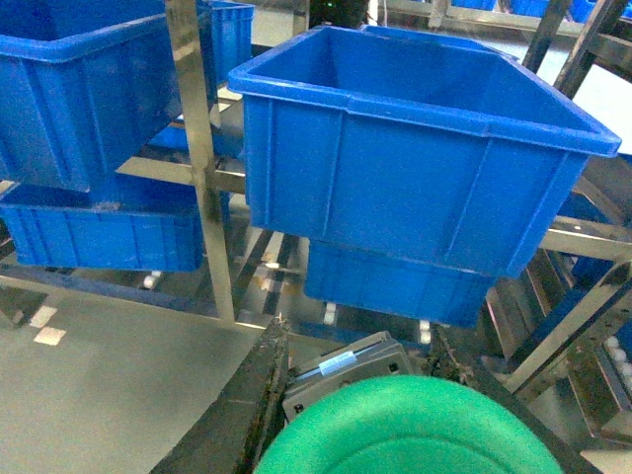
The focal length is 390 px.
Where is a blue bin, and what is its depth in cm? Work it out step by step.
Pixel: (429, 152)
Edge pixels: (245, 109), (575, 180)
Apparent size = sqrt((575 - 245)^2 + (180 - 109)^2) = 338 px
Physical size ≈ 31.2 cm
Distance from the camera = focal length * physical size / apparent size = 390 * 31.2 / 338 = 36.0 cm
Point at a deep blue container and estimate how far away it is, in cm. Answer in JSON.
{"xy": [134, 224], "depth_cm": 86.9}
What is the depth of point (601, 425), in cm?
79.3
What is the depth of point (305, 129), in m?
0.366
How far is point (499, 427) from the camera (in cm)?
6.5
